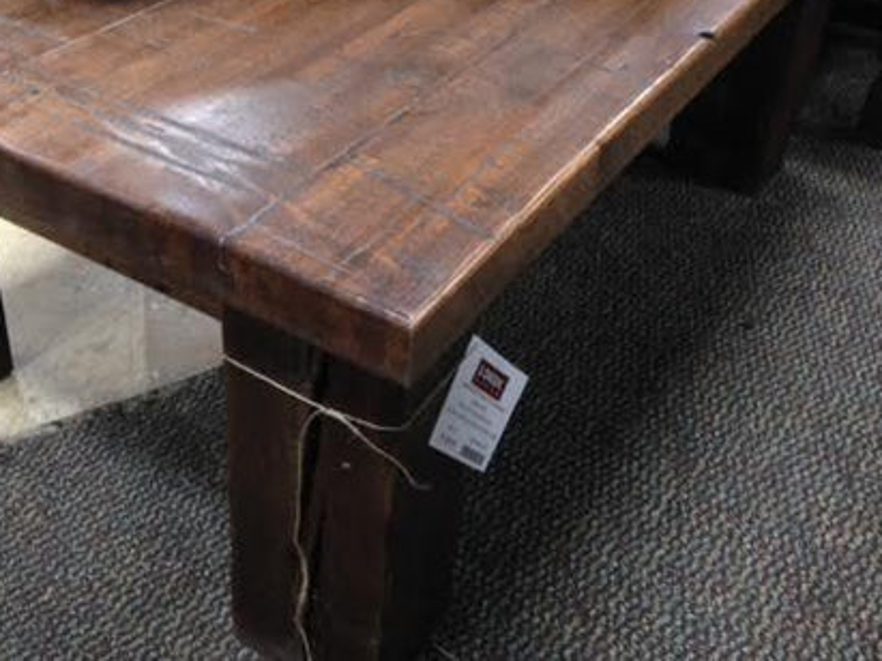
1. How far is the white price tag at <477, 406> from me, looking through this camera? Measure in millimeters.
1304 mm from the camera.
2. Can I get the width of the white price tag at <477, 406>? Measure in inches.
Looks like 1.8 in.
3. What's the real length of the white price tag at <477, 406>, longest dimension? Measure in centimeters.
It's 8.0 cm long.
